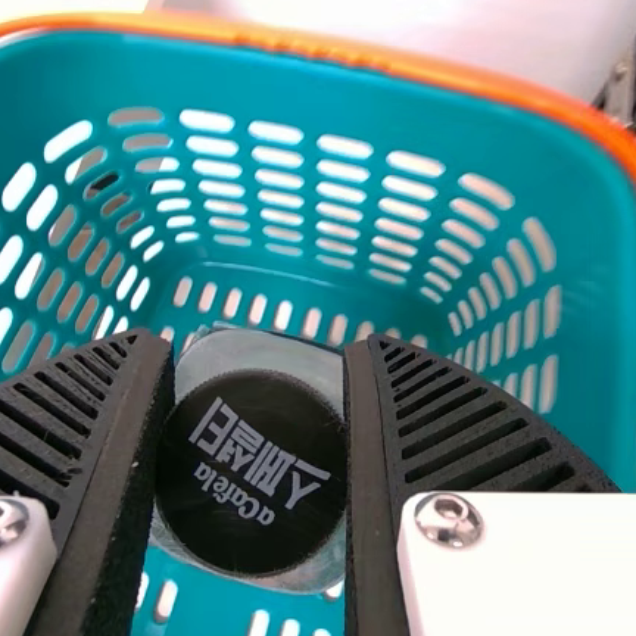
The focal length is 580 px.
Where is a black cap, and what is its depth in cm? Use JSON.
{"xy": [253, 445], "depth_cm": 10.8}
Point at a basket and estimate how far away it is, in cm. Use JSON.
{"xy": [171, 175], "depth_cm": 31.7}
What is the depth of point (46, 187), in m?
0.27
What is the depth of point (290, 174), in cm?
30.1
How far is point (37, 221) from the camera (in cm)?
26.8
